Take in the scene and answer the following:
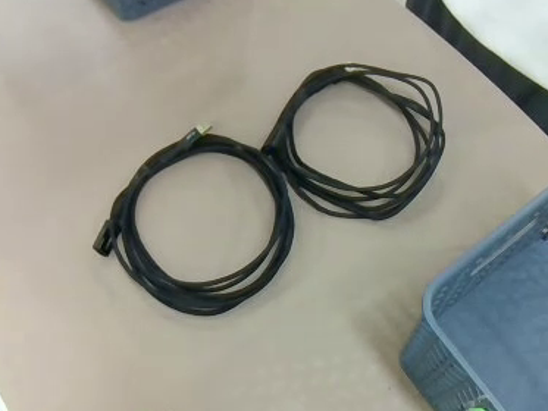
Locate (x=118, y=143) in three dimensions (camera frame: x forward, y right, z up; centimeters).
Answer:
(52.5, -15.8, 6.6)

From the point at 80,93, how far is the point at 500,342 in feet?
1.64

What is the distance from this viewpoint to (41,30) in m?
0.62

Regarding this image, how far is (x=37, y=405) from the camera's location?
39.7cm

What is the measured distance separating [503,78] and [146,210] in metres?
0.45

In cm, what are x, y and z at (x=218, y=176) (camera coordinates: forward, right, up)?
(50.4, -5.3, 2.8)

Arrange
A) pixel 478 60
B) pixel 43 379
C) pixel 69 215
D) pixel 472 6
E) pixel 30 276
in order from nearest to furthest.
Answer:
pixel 43 379, pixel 30 276, pixel 69 215, pixel 472 6, pixel 478 60

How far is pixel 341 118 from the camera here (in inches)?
21.23

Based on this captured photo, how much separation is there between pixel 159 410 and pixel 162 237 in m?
0.15

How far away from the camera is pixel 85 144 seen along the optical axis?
1.723ft

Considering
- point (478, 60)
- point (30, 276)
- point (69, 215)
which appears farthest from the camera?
point (478, 60)

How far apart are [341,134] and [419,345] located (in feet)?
0.82

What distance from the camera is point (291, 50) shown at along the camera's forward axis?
0.59 m

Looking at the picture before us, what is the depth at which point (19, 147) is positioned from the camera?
20.73 inches

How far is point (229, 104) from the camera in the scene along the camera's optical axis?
54.8 centimetres

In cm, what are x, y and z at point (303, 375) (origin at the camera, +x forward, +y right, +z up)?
(41.2, 2.3, -13.6)

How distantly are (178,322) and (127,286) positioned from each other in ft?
0.19

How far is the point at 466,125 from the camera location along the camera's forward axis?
1.768 feet

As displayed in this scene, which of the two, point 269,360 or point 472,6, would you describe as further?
point 472,6

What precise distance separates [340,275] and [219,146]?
170mm

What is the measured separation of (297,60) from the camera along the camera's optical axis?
0.58 metres

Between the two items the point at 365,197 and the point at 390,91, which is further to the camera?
the point at 390,91

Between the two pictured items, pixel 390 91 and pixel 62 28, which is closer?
pixel 390 91
